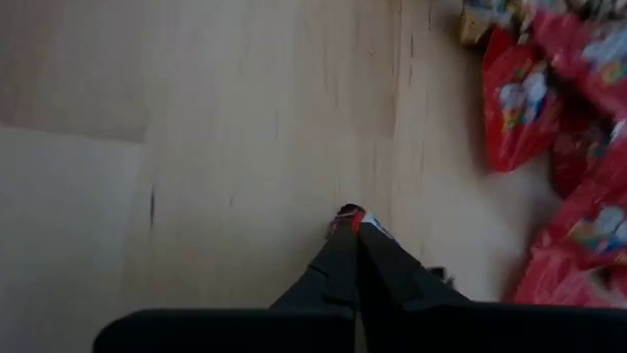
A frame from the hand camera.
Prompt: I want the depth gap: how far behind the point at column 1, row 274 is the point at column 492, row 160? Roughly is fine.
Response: 0.05 m

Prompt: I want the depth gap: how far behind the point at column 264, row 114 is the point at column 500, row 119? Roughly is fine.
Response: 0.02 m

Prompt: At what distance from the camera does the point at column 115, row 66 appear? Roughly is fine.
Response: 0.11 m

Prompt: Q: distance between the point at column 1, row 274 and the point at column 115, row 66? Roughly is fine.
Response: 0.07 m

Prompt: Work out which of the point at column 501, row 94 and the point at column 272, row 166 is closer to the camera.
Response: the point at column 272, row 166

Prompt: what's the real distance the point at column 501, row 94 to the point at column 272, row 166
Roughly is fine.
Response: 0.11 m

